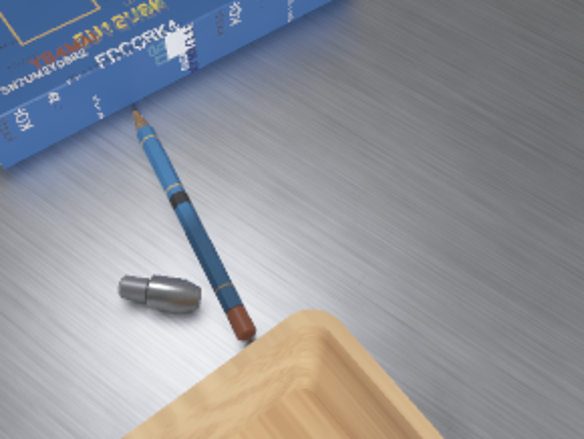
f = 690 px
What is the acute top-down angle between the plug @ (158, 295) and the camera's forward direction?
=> about 84°
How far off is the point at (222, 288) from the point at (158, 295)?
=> about 3 cm
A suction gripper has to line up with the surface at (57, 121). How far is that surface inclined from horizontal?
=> about 90°
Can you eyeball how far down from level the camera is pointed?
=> about 60°
